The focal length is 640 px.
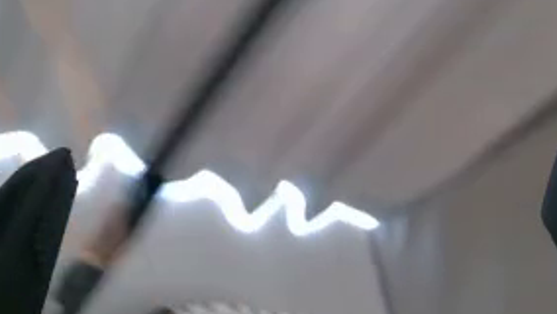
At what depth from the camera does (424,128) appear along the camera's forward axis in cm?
136.9

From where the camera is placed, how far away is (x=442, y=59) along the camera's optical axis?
1.206 meters

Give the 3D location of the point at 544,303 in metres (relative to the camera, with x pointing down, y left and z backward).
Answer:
(0.285, -0.516, -1.241)

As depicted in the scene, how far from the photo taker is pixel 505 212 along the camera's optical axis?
1363mm

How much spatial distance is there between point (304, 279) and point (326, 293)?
0.203ft

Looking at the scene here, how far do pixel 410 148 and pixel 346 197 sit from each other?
0.240m

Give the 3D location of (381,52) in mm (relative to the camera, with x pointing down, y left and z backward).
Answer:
(-193, -187, -1186)

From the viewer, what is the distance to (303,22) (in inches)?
44.36

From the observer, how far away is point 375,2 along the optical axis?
43.38 inches

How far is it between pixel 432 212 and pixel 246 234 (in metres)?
0.449

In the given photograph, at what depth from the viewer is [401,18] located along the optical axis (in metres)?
1.124

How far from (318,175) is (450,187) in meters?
0.307

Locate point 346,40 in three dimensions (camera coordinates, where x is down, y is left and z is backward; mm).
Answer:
(-210, -119, -1163)

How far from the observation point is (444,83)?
49.50 inches

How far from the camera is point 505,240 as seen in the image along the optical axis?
1.346m

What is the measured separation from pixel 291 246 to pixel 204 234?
0.220 meters

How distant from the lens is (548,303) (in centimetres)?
123.4

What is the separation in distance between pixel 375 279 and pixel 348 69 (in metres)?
0.599
